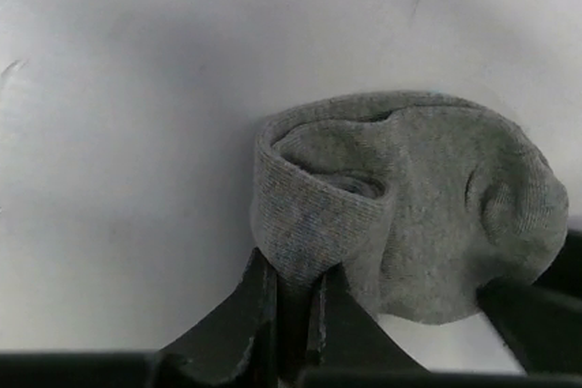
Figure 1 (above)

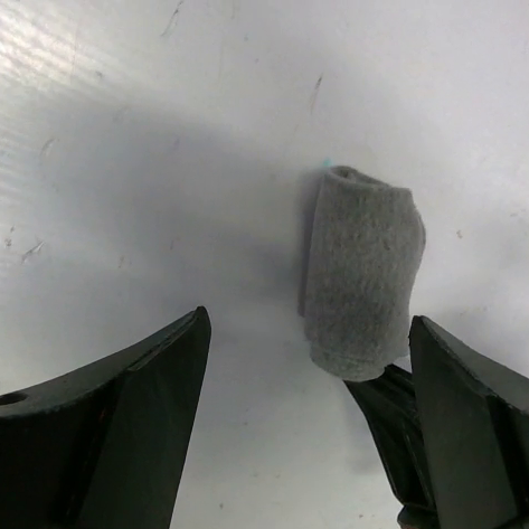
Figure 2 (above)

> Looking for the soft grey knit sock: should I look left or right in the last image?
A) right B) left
A
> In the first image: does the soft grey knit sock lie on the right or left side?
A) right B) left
A
